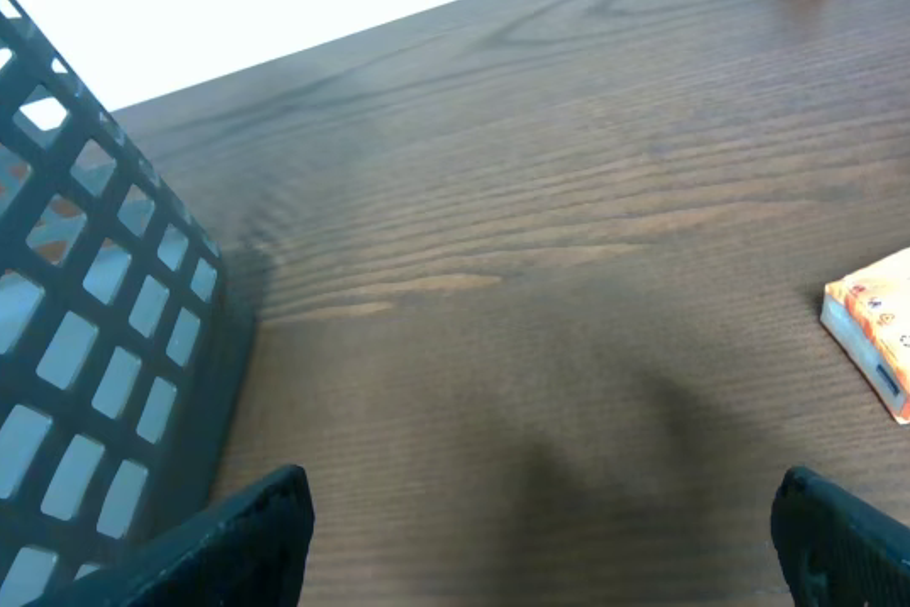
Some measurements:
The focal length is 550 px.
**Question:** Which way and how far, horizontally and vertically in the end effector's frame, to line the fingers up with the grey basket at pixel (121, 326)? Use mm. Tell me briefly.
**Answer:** Shift 160mm left and 28mm down.

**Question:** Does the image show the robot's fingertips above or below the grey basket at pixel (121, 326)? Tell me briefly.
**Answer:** In the image, the robot's fingertips are below the grey basket at pixel (121, 326).

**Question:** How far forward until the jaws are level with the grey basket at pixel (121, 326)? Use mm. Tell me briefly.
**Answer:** Still 113mm.

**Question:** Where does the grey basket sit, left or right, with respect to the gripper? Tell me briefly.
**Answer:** Confirmed: left.

